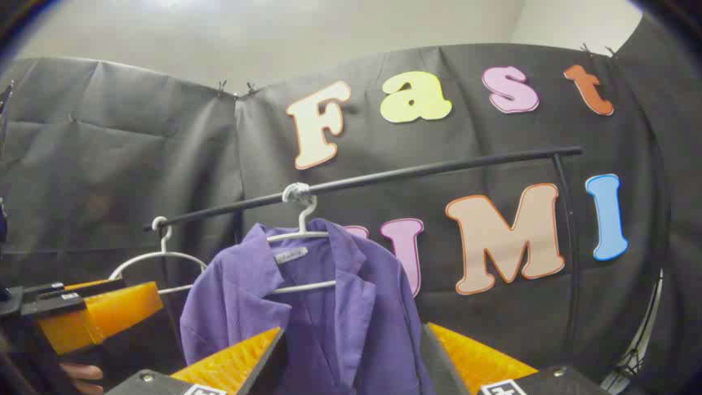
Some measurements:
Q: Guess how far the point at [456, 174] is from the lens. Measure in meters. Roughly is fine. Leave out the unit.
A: 0.72
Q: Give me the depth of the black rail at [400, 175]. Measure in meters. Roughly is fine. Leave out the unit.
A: 0.42
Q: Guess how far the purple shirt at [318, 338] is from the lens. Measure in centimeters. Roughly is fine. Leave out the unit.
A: 39
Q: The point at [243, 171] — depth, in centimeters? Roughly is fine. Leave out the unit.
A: 92
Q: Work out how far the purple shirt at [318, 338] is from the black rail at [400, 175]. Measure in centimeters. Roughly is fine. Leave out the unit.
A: 34
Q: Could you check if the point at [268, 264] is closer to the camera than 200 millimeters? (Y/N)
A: N
